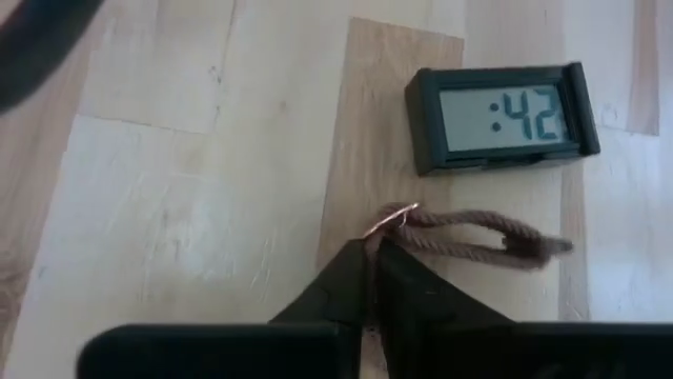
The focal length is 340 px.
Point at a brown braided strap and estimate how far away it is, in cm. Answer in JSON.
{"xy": [531, 247], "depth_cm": 12.0}
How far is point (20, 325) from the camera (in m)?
0.102
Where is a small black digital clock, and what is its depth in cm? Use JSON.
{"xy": [498, 117], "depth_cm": 11.8}
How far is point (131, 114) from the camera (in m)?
0.115
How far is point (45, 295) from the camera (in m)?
0.104
